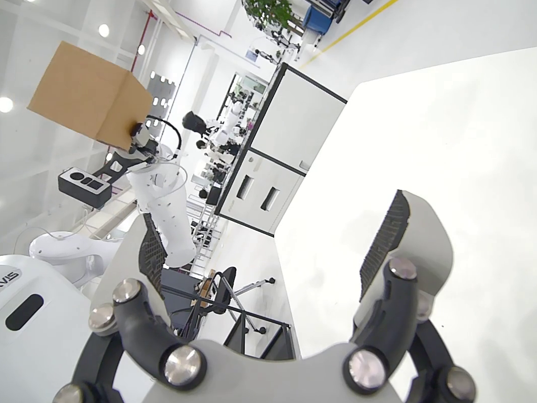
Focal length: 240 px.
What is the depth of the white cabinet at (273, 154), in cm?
106.7
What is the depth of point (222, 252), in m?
5.085
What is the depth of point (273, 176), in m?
1.100
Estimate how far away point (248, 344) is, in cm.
229.9
